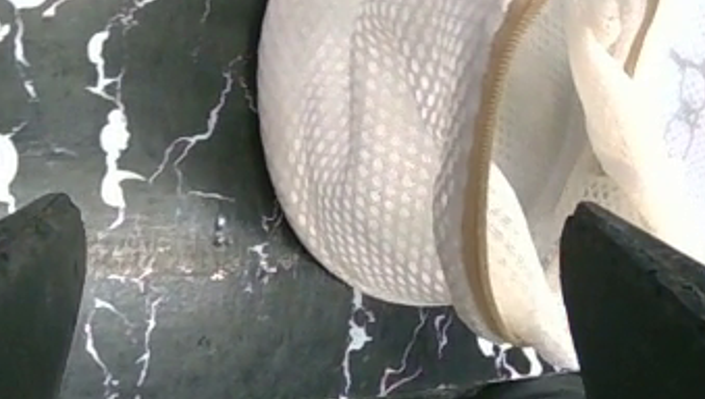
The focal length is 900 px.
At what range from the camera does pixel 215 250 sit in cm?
29.0

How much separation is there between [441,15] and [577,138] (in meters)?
0.176

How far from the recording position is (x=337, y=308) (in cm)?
32.2

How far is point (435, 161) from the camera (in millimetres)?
210

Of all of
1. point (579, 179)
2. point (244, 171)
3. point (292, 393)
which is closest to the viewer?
point (244, 171)

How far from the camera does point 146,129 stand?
10.65 inches

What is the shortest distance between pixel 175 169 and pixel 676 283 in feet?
0.641

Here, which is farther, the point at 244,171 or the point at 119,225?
the point at 244,171

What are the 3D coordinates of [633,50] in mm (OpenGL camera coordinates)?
(94, 50, -299)

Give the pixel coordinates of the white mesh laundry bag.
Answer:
[394,94]

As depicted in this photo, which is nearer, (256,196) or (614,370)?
(614,370)

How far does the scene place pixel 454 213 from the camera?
0.199 metres

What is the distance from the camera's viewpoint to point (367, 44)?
23.5cm

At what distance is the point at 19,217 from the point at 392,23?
0.371 ft

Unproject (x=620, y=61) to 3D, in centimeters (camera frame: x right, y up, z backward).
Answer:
(8.9, 4.6, -29.8)

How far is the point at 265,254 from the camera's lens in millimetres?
302

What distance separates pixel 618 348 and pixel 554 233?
0.227m

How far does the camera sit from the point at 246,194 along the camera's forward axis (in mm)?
294
